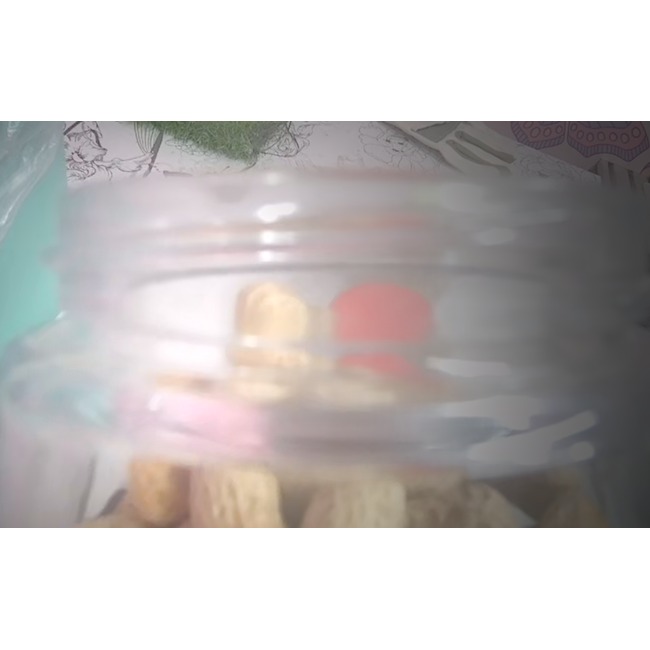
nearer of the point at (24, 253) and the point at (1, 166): the point at (1, 166)
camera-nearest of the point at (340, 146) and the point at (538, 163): the point at (340, 146)
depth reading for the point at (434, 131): 0.63 metres
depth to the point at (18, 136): 0.21 metres
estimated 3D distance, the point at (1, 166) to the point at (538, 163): 0.65 metres
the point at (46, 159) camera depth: 0.24 metres
